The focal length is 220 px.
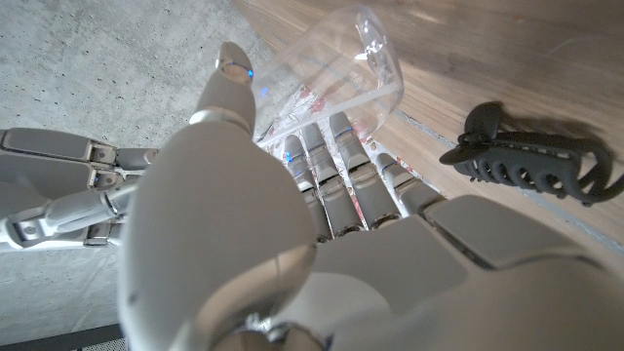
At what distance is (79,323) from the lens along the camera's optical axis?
1064 mm

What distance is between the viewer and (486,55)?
125 millimetres

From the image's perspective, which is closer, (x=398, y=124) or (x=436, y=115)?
(x=436, y=115)

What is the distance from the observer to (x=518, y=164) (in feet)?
0.430

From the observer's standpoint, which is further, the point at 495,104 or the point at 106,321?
the point at 106,321

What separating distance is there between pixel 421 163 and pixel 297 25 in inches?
12.43

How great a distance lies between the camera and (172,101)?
703mm

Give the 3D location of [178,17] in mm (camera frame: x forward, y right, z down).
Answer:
(590, -349, -410)

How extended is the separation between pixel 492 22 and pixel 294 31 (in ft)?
1.106

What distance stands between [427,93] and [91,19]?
2.444 ft

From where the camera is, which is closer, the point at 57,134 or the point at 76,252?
the point at 57,134

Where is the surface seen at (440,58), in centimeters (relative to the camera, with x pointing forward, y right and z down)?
(15.6, 9.5, -8.1)

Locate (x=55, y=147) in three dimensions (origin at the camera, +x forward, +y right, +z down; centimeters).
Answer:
(17.6, -20.4, -2.5)

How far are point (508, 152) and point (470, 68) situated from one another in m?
0.055

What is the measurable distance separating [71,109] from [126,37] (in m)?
0.238

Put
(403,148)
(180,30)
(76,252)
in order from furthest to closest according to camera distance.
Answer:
1. (76,252)
2. (180,30)
3. (403,148)

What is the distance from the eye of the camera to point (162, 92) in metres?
0.673

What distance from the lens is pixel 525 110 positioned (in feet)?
0.442

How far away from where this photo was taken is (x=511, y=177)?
5.51 inches

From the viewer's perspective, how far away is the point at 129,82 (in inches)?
24.33

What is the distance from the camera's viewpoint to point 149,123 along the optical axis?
0.708 meters

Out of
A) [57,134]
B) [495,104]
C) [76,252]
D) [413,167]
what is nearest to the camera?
[495,104]

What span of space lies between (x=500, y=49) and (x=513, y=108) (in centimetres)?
4.5
